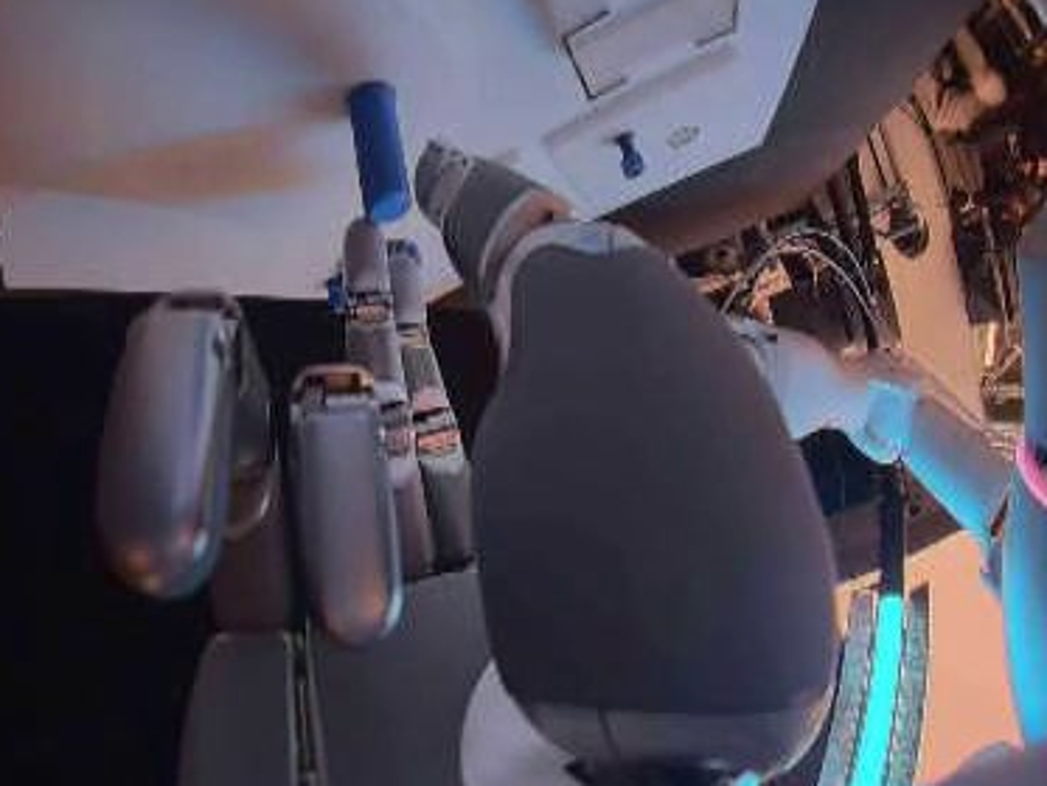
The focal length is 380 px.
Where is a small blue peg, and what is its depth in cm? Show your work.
Location: (374, 147)
Endpoints: (368, 82), (390, 223)
Size in pixels = √((390 - 368)² + (223 - 82)²) = 143 px
True size ≈ 4.6 cm
Distance from the camera = focal length × true size / size in pixels = 380 × 4.6 / 143 = 12.2 cm
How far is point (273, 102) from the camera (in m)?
0.113
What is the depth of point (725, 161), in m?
0.297
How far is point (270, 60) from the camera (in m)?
0.097
